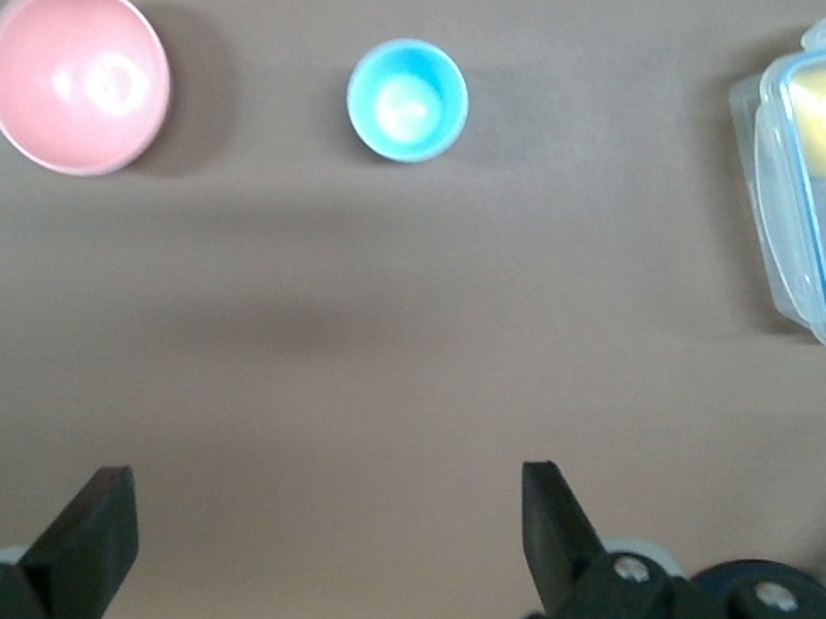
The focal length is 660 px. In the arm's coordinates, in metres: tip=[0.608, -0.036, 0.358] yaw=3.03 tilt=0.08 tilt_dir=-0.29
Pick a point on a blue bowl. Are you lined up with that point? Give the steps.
Blue bowl: at (407, 89)
Spot straight below the gripper: (393, 261)
Gap right in the image: about 0.012 m
Gap up in the image: about 0.133 m
Image right, in the arm's axes = (cos(yaw), sin(yaw)) = (cos(3.03), sin(3.03)) = (-0.994, 0.111)
Image up, in the arm's axes = (-sin(yaw), cos(yaw)) = (-0.111, -0.994)
Move = gap right * image right + gap up * image up = 0.012 * (-0.994, 0.111) + 0.133 * (-0.111, -0.994) = (-0.027, -0.131) m
New position = tip + move = (0.608, -0.036) + (-0.027, -0.131) = (0.581, -0.167) m
Distance to move = sqrt((-0.027)^2 + (-0.131)^2) = 0.134 m
Lined up (within 0.02 m)? 0.134 >= 0.02, so no
